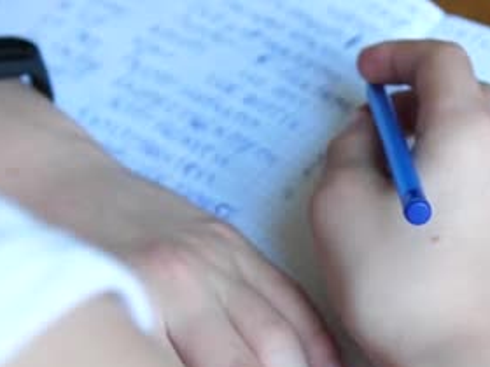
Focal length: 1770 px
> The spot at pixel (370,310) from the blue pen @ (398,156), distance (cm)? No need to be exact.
6 centimetres
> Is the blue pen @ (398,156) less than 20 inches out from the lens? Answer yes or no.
no
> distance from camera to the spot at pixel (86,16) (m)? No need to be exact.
0.76 metres
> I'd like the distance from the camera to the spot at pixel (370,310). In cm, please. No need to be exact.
61 centimetres
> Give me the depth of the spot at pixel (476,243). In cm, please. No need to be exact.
62 centimetres
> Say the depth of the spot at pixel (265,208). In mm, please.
691 millimetres
